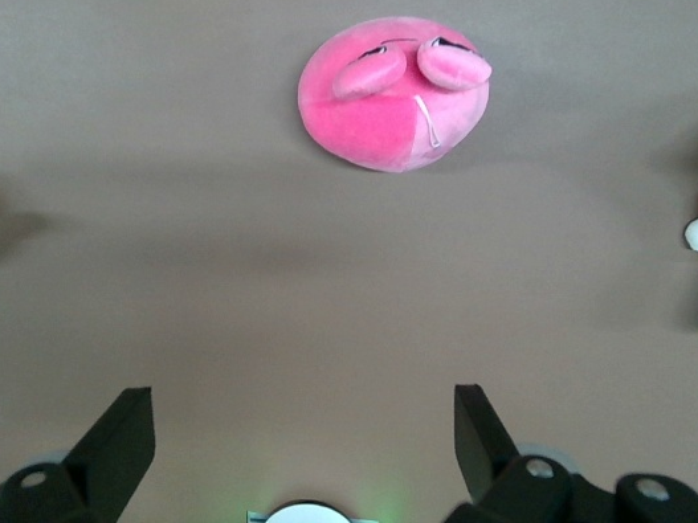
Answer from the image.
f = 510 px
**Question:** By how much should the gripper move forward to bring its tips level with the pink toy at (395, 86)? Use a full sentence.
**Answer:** The pink toy at (395, 86) lies ahead of the gripper tips, along the gripper axis, by 293 mm.

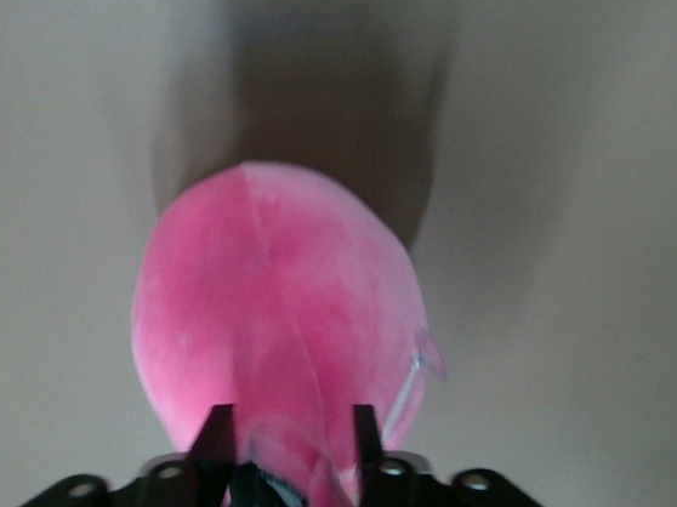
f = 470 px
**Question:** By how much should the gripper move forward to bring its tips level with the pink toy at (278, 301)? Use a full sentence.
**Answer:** The pink toy at (278, 301) lies ahead of the gripper tips, along the gripper axis, by 23 mm.

